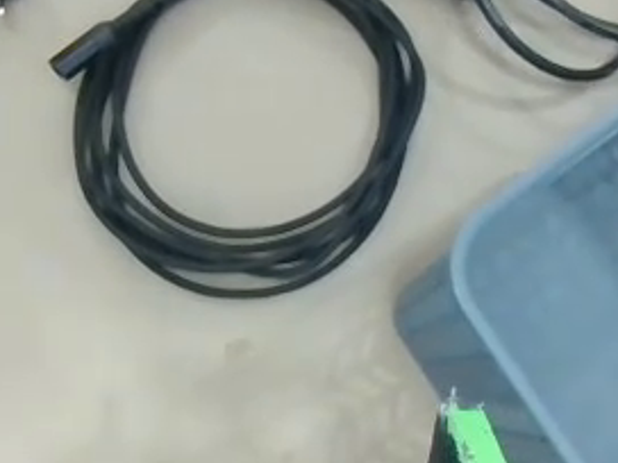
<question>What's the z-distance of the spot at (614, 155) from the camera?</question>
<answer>about 40.6 centimeters</answer>
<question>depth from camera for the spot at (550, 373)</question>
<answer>about 37.9 centimeters</answer>
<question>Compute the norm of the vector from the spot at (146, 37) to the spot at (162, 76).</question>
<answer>about 2.2 centimeters</answer>
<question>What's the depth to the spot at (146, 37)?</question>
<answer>about 38.8 centimeters</answer>
